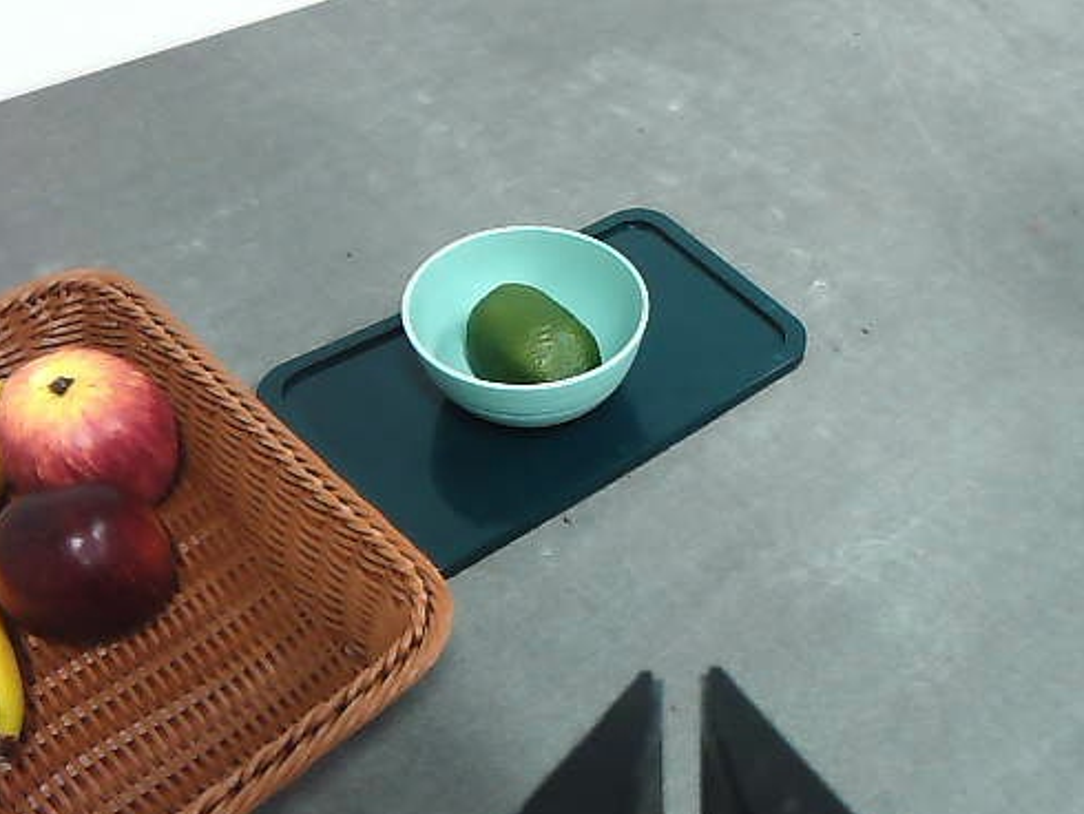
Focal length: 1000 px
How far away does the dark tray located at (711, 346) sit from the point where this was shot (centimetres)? 55.6 centimetres
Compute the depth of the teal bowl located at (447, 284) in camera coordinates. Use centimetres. 50.9 centimetres
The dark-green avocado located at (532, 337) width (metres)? 0.064 metres
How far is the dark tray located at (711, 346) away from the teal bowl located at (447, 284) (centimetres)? 14.5 centimetres
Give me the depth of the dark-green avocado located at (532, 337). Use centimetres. 48.7 centimetres
